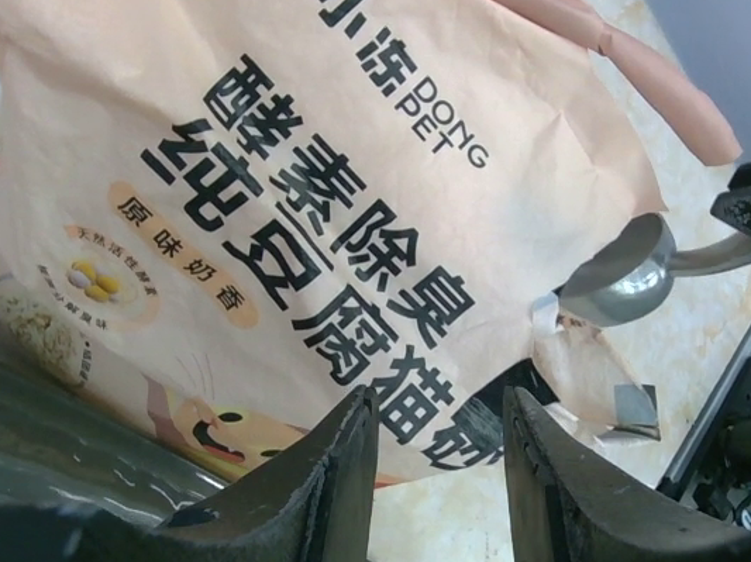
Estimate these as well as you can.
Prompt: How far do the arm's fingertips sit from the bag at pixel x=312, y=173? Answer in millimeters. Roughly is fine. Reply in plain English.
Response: Straight-line range from the fingertips to the bag at pixel x=312, y=173: 76 mm.

